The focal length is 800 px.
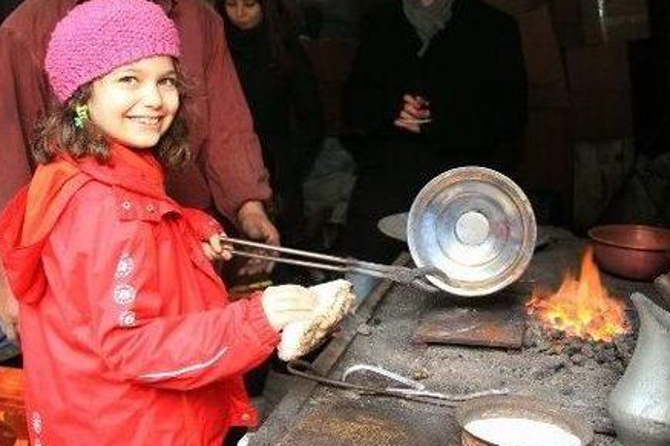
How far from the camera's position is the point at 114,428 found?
207 cm

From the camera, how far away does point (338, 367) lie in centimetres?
246

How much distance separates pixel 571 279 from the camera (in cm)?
326

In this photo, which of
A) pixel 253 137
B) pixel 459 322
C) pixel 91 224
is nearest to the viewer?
pixel 91 224

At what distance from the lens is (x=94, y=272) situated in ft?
6.29

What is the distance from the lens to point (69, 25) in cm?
212

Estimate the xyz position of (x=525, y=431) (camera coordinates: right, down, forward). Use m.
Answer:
(0.48, 0.52, 2.01)

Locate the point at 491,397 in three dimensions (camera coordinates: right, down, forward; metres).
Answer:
(0.40, 0.45, 2.06)

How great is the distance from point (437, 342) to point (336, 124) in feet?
16.9

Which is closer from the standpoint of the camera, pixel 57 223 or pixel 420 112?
pixel 57 223

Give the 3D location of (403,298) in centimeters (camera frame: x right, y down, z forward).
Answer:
(27, 29, 310)

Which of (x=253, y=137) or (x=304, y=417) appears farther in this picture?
(x=253, y=137)

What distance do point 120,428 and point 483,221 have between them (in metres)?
1.47

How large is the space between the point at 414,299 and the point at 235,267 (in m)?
1.28

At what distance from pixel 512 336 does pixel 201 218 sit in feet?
3.53

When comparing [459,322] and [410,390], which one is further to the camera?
[459,322]

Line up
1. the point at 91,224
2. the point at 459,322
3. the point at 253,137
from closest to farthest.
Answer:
the point at 91,224 → the point at 459,322 → the point at 253,137

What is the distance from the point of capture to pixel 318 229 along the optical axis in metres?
6.87

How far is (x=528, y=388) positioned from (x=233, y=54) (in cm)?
359

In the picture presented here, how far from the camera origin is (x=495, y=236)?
2.93 metres

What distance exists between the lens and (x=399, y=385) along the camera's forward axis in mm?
2345

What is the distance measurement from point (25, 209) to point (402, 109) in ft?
7.36

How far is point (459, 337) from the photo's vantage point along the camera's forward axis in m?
2.62
